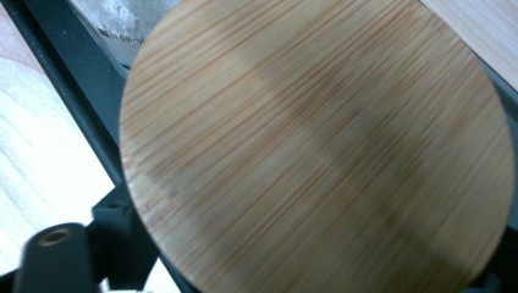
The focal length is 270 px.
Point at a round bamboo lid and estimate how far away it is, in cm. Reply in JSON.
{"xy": [318, 147], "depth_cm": 4.0}
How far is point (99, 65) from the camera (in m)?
0.139
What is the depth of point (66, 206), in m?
0.130
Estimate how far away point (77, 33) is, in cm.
14.3
